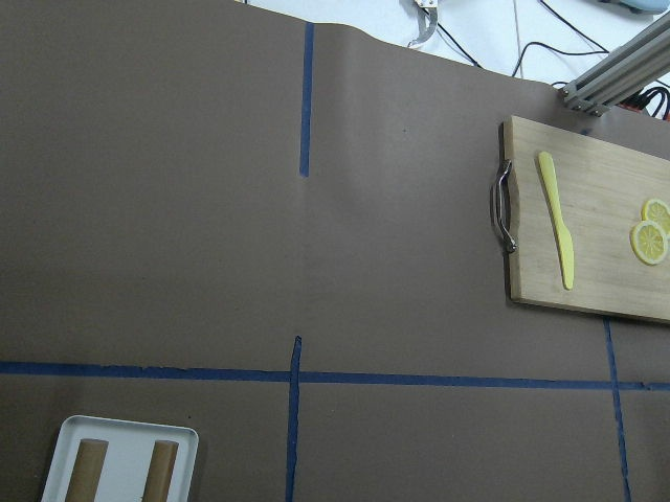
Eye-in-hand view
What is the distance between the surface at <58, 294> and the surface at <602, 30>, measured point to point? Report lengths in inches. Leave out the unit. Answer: 40.0
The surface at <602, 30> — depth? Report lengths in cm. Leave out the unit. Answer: 92.5
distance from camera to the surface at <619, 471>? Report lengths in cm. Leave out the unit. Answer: 55.9
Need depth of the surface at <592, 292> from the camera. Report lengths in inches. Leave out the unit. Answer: 23.3
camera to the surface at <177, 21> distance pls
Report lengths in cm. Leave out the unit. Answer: 50.7
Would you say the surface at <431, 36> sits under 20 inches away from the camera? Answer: nope
